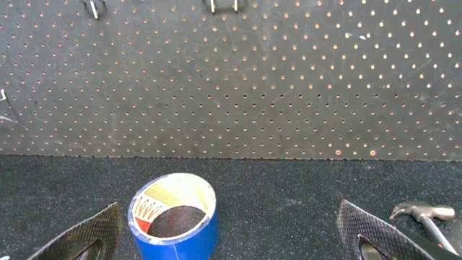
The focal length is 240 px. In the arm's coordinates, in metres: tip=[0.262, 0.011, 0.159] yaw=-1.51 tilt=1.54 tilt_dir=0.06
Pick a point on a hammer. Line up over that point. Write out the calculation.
Hammer: pixel (422, 211)
Spot straight below the gripper: below the picture
Error right in the picture: about 0.211 m
Error up in the picture: about 0.118 m
Picture right, in the arm's axes = (cos(yaw), sin(yaw)) = (cos(-1.51), sin(-1.51)) = (0.061, -0.998)
Picture up, in the arm's axes = (-sin(yaw), cos(yaw)) = (0.998, 0.061)
Move = error right * picture right + error up * picture up = 0.211 * (0.061, -0.998) + 0.118 * (0.998, 0.061) = (0.131, -0.203) m
Target = tip + move = (0.262, 0.011) + (0.131, -0.203) = (0.393, -0.192) m
Distance to move = sqrt(0.131^2 + (-0.203)^2) = 0.242 m
Lined up before the move (within 0.02 m)? 0.242 >= 0.02, so no
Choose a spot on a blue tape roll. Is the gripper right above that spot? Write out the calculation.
Blue tape roll: pixel (191, 245)
Spot straight below the gripper: below the picture
Error right in the picture: about -0.040 m
Error up in the picture: about 0.061 m
Picture right, in the arm's axes = (cos(yaw), sin(yaw)) = (cos(-1.51), sin(-1.51)) = (0.061, -0.998)
Picture up, in the arm's axes = (-sin(yaw), cos(yaw)) = (0.998, 0.061)
Move = error right * picture right + error up * picture up = -0.040 * (0.061, -0.998) + 0.061 * (0.998, 0.061) = (0.058, 0.044) m
Target = tip + move = (0.262, 0.011) + (0.058, 0.044) = (0.320, 0.055) m
Distance to move = sqrt(0.058^2 + 0.044^2) = 0.073 m
Lined up (within 0.02 m)? 0.073 >= 0.02, so no
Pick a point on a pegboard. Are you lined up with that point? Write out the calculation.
Pegboard: pixel (308, 79)
Spot straight below the gripper: below the picture
Error right in the picture: about 0.100 m
Error up in the picture: about 0.241 m
Picture right, in the arm's axes = (cos(yaw), sin(yaw)) = (cos(-1.51), sin(-1.51)) = (0.061, -0.998)
Picture up, in the arm's axes = (-sin(yaw), cos(yaw)) = (0.998, 0.061)
Move = error right * picture right + error up * picture up = 0.100 * (0.061, -0.998) + 0.241 * (0.998, 0.061) = (0.247, -0.085) m
Target = tip + move = (0.262, 0.011) + (0.247, -0.085) = (0.509, -0.074) m
Distance to move = sqrt(0.247^2 + (-0.085)^2) = 0.261 m
Lined up (within 0.02 m)? 0.261 >= 0.02, so no
